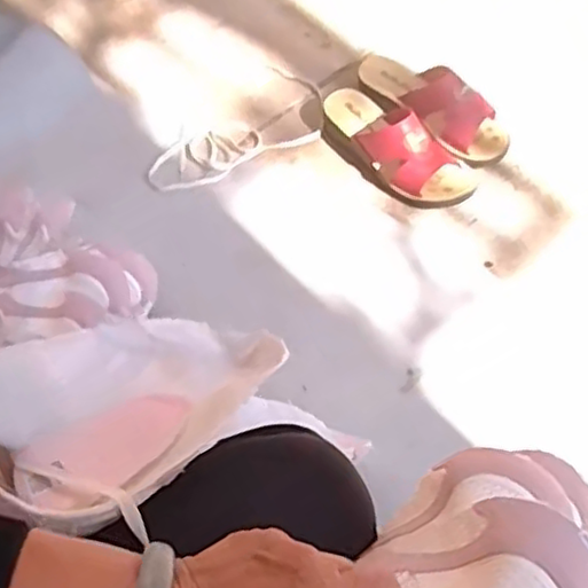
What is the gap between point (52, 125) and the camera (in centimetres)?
102.6

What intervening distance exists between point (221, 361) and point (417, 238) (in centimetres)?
51.4

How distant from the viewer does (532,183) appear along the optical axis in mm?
1005

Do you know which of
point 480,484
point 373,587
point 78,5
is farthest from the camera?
point 78,5

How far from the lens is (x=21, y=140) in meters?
1.022

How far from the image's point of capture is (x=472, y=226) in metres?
0.971

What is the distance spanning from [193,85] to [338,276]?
36.1 centimetres

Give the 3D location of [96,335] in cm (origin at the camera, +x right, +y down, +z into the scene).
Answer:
(-13.0, 2.8, 49.9)

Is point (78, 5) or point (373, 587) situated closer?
point (373, 587)

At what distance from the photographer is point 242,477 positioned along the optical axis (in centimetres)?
41.5

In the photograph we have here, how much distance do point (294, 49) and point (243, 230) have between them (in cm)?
30.4

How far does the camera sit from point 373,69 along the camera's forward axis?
3.527 ft

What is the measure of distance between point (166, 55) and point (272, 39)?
0.151m

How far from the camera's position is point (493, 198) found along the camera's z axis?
0.984 m

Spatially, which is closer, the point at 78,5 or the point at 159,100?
the point at 159,100

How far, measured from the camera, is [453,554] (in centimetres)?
37.1

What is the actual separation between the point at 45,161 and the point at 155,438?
65.0 centimetres

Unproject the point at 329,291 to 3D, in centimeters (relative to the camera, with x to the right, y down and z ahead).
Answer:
(4.2, -0.1, 92.8)

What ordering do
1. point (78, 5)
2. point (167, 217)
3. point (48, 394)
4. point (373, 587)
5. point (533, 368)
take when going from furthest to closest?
1. point (78, 5)
2. point (167, 217)
3. point (533, 368)
4. point (48, 394)
5. point (373, 587)

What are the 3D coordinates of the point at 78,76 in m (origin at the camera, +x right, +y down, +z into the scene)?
(-0.293, -0.291, 1.062)

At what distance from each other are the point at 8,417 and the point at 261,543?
218mm

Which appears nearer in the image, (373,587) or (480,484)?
(373,587)

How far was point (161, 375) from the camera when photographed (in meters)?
0.502
